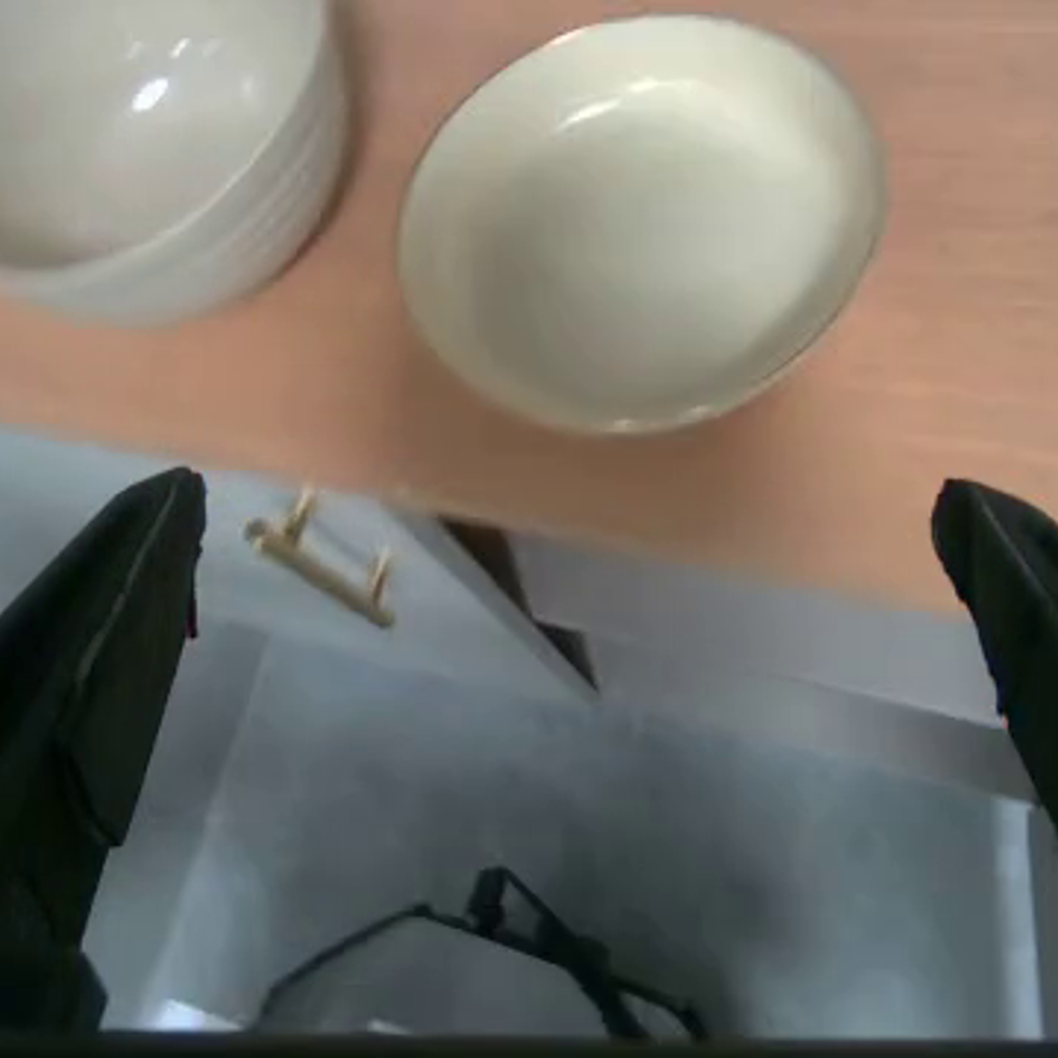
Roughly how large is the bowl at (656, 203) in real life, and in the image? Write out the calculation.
Physical size: about 14.4 cm
Endpoints: (473, 387), (806, 54)
Size in pixels = sqrt((806 - 473)^2 + (387 - 54)^2) = 471 px
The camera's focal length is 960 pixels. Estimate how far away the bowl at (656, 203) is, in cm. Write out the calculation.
Distance from the camera = focal length * physical size / size in pixels = 960 * 14.4 / 471 = 29.4 cm
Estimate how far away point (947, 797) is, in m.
0.84
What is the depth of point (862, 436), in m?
0.27
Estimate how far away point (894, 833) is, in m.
0.85
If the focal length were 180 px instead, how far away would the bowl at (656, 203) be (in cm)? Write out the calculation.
Distance from the camera = focal length * physical size / size in pixels = 180 * 14.4 / 471 = 5.5 cm
